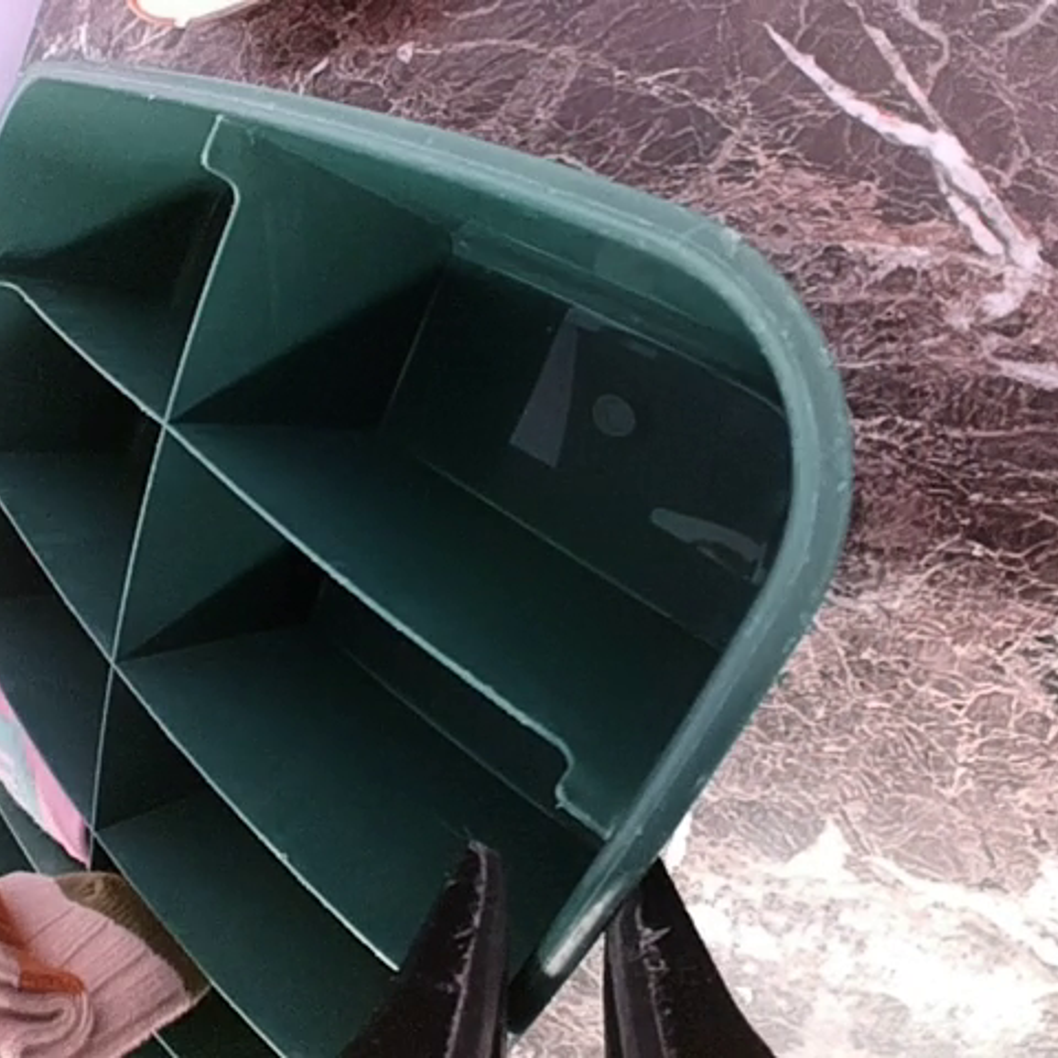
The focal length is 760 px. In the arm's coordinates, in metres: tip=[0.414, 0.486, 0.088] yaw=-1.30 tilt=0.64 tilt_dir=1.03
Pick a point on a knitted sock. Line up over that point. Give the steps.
Knitted sock: at (23, 964)
Where the gripper would land: (555, 911)
Gap right in the picture ~ -0.104 m
Gap up in the picture ~ -0.037 m
Picture right, in the arm's axes = (cos(yaw), sin(yaw)) = (cos(-1.30), sin(-1.30)) = (0.267, -0.964)
Picture up, in the arm's axes = (-sin(yaw), cos(yaw)) = (0.964, 0.267)
Move = gap right * picture right + gap up * picture up = -0.104 * (0.267, -0.964) + (-0.037) * (0.964, 0.267) = (-0.063, 0.090) m
Target = tip + move = (0.414, 0.486) + (-0.063, 0.090) = (0.351, 0.576) m
Length of the move = sqrt((-0.063)**2 + 0.090**2) = 0.110 m
Lined up before the move (within 0.02 m)? 0.110 >= 0.02, so no
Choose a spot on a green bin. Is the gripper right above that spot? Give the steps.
Green bin: at (384, 486)
Where the gripper would land: (555, 911)
Gap right in the picture ~ -0.061 m
Gap up in the picture ~ 0.061 m
Picture right, in the arm's axes = (cos(yaw), sin(yaw)) = (cos(-1.30), sin(-1.30)) = (0.267, -0.964)
Picture up, in the arm's axes = (-sin(yaw), cos(yaw)) = (0.964, 0.267)
Move = gap right * picture right + gap up * picture up = -0.061 * (0.267, -0.964) + 0.061 * (0.964, 0.267) = (0.043, 0.075) m
Target = tip + move = (0.414, 0.486) + (0.043, 0.075) = (0.457, 0.561) m
Length of the move = sqrt(0.043**2 + 0.075**2) = 0.086 m
Lined up (within 0.02 m)? 0.086 >= 0.02, so no
